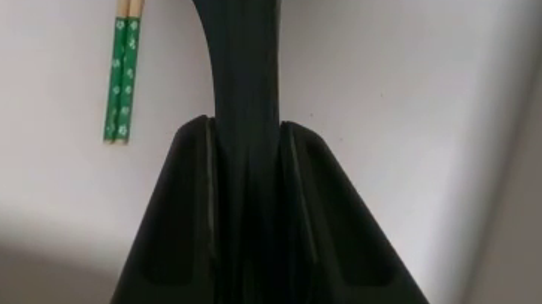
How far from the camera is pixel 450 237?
0.998ft

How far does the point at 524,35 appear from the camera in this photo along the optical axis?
0.986 feet

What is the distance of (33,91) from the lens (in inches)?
10.84

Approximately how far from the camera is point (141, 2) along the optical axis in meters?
0.271

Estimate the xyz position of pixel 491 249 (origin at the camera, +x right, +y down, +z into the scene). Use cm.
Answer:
(12.2, 5.5, 29.1)

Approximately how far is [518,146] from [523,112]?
21 millimetres

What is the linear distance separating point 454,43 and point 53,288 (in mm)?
282

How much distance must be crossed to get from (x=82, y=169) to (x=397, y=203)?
0.189m

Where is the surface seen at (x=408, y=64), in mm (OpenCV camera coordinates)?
(79, -51, 298)

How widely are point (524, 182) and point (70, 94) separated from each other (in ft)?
0.849

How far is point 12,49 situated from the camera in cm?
27.0

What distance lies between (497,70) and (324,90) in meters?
0.102

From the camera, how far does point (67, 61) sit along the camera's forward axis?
275mm

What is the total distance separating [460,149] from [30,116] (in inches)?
10.09

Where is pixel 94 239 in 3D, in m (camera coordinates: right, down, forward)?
(-0.108, 0.053, 0.287)

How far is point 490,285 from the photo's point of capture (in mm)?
284

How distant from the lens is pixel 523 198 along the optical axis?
0.278 m

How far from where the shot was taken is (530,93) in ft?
0.977
